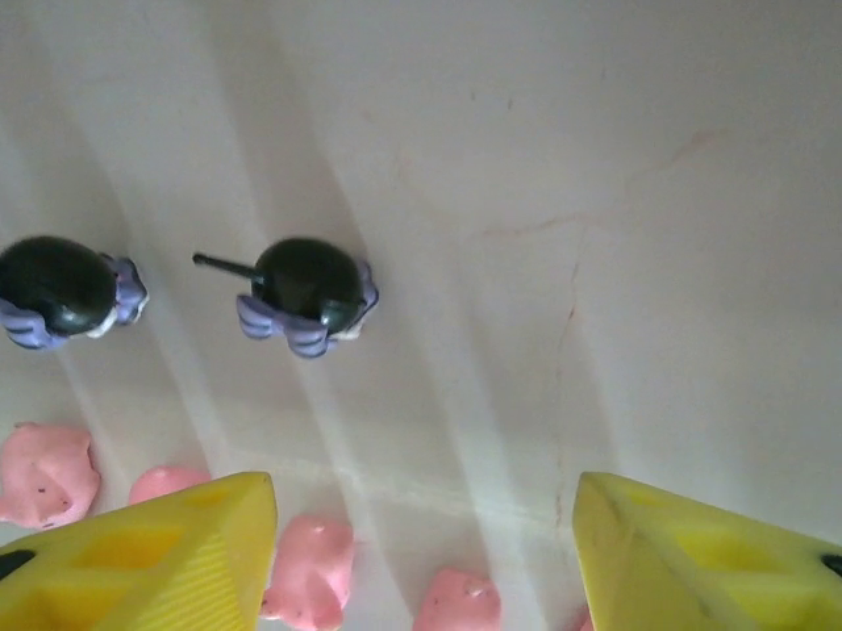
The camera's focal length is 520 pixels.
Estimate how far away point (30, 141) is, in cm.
21.2
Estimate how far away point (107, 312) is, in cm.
18.0
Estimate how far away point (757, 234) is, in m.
0.182
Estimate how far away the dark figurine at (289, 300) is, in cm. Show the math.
Real span: about 3.6 cm
Edge pixels: (280, 242), (299, 355)
Span in pixels = sqrt((299 - 280)^2 + (355 - 242)^2) = 115 px
Distance from the camera = focal length * real span / span in pixels = 520 * 3.6 / 115 = 16.3 cm
